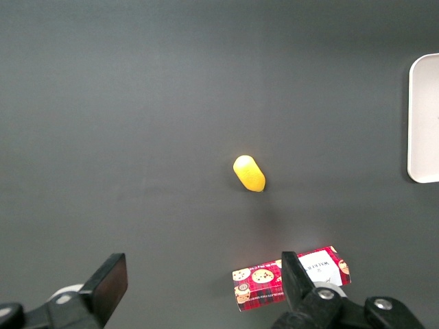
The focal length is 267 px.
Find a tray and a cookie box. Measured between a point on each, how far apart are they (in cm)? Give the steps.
Tray: pixel (423, 120), depth ≈ 56.5 cm
Cookie box: pixel (266, 282), depth ≈ 55.1 cm
Gap across the image ≈ 48.0 cm
Depth gap = 56.5 - 55.1 = 1.4 cm
Total distance = √(gap across the image² + depth gap²) = √(48.0² + 1.4²) = 48.0 cm
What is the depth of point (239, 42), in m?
0.531
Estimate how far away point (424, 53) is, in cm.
54.5
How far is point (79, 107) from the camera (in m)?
0.547
